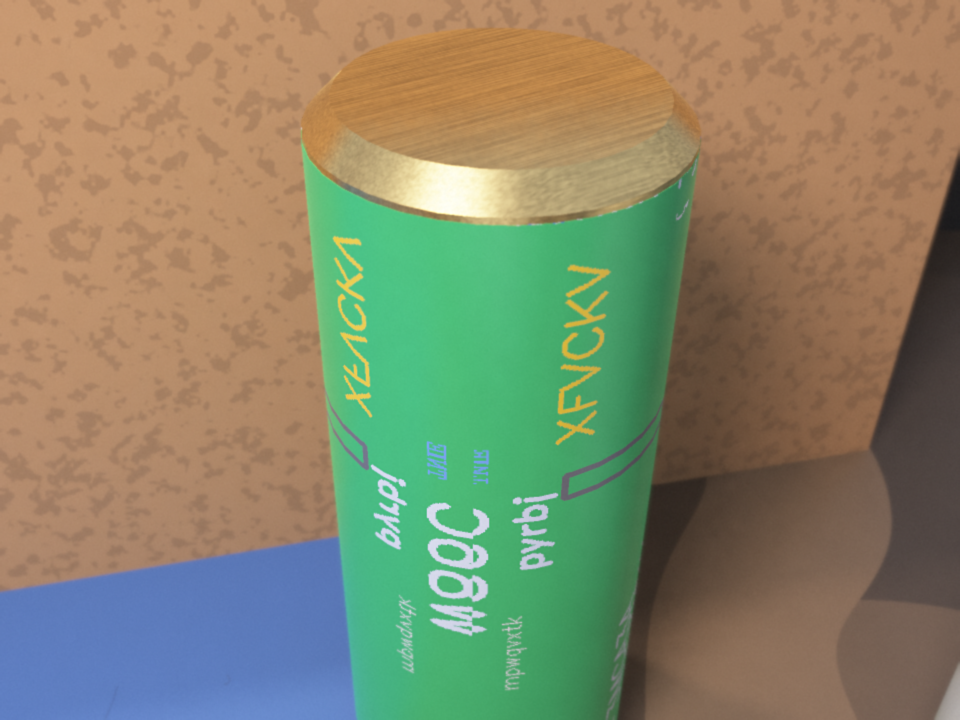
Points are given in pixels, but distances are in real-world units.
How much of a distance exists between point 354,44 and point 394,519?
85 mm

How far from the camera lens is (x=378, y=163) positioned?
13.0cm

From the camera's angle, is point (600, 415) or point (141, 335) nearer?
point (600, 415)

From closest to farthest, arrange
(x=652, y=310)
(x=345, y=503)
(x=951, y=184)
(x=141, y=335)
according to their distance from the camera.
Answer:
(x=652, y=310) → (x=345, y=503) → (x=141, y=335) → (x=951, y=184)

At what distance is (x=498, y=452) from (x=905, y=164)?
5.40 inches

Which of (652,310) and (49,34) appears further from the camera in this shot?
(49,34)

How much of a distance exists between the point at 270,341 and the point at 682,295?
0.09 metres

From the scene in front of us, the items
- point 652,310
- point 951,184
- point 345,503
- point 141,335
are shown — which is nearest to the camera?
point 652,310

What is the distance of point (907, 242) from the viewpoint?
24.9cm

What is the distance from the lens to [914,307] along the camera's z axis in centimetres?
34.3

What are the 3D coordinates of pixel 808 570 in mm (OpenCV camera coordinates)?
(77, 49, 256)

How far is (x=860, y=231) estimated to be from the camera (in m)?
0.24

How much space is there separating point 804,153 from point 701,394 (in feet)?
0.21

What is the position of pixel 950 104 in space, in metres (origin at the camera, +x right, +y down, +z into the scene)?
(0.098, -0.053, 0.229)

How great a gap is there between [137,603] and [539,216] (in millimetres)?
163

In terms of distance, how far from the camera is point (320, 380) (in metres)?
0.23

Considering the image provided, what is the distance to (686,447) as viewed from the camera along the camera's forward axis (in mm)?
272

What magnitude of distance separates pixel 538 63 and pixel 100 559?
0.528ft

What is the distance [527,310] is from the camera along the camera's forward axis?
0.13 m

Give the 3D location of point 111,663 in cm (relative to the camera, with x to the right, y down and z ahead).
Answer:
(-7.8, 6.4, 23.2)

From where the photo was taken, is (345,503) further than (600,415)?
Yes

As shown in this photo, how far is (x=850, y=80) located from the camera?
220 millimetres

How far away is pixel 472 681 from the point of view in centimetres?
17.7
